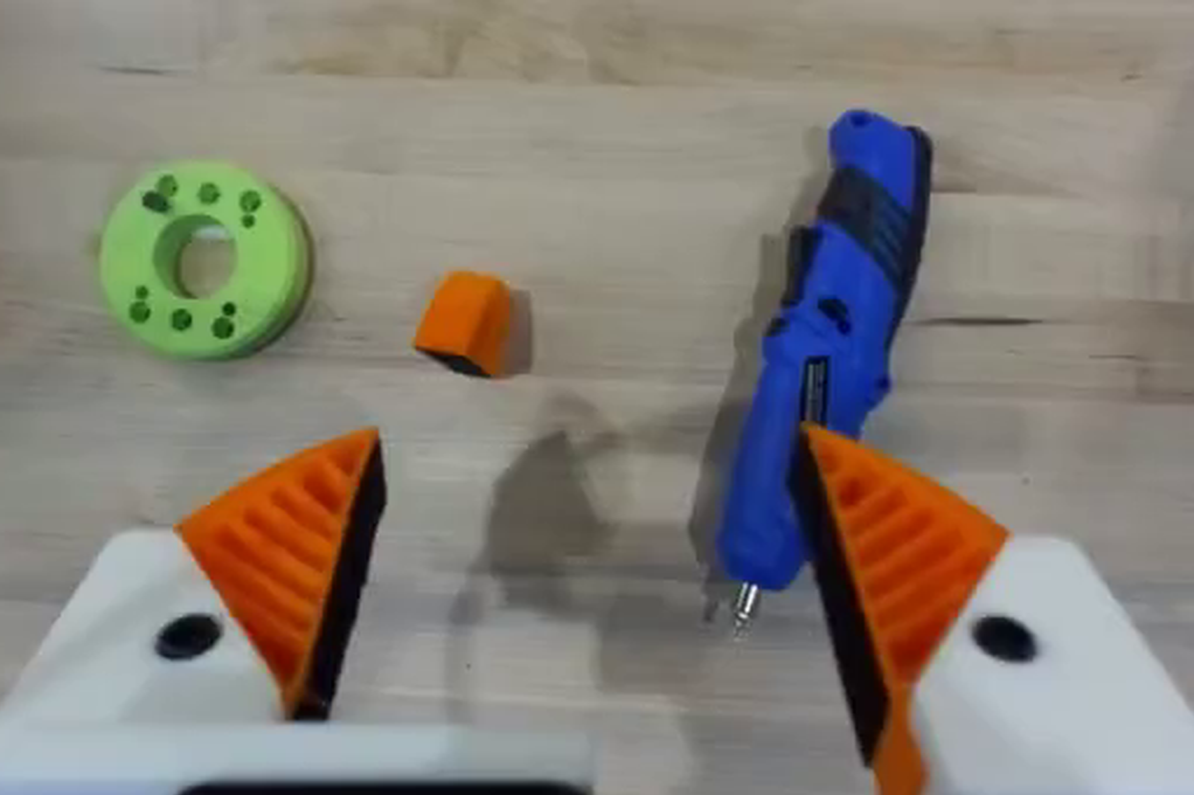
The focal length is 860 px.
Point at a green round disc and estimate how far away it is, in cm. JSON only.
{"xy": [195, 195], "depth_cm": 37.7}
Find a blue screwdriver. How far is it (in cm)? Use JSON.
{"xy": [854, 253], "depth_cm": 34.9}
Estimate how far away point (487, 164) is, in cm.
39.5
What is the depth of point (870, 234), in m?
0.35
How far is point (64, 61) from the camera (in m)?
0.41
